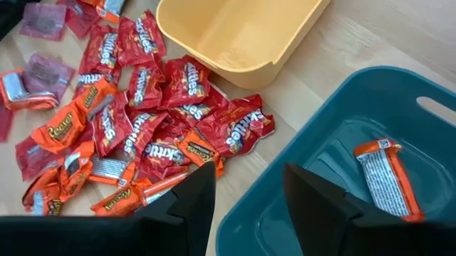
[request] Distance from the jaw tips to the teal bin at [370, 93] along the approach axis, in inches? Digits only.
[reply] 4.0
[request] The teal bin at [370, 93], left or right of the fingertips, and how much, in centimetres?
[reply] 11.2 right
